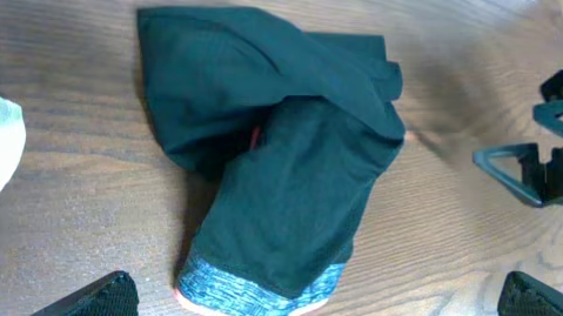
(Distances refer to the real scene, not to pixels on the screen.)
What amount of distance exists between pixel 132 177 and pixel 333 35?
27.4cm

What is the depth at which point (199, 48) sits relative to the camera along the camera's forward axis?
0.304 metres

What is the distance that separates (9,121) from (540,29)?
89.3 centimetres

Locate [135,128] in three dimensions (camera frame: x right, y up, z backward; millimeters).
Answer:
(-115, 23, -313)

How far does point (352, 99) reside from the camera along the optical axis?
13.00 inches

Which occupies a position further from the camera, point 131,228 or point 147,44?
point 147,44

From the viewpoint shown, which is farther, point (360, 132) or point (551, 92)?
point (551, 92)

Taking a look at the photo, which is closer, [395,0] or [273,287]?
[273,287]

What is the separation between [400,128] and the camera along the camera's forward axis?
35.5 centimetres

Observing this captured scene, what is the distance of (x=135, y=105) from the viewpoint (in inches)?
12.50

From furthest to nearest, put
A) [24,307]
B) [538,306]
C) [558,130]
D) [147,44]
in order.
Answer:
1. [147,44]
2. [558,130]
3. [24,307]
4. [538,306]

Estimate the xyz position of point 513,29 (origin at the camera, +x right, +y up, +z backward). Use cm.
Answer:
(43.3, 24.0, -67.7)

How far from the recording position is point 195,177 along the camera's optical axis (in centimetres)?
32.5

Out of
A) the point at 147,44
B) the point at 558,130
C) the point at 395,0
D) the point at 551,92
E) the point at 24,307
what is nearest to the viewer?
the point at 24,307

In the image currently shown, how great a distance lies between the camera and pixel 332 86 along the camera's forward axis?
32.5 centimetres

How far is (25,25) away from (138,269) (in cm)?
19.8

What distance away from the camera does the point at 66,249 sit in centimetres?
27.1

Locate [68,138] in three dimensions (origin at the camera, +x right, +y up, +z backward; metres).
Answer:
(-0.153, 0.015, -0.288)

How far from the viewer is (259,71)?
312mm

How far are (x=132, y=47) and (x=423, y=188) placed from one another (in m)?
0.349

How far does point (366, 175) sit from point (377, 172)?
0.017 metres

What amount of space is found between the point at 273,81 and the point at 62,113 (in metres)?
0.158

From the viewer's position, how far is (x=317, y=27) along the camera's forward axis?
1.431ft
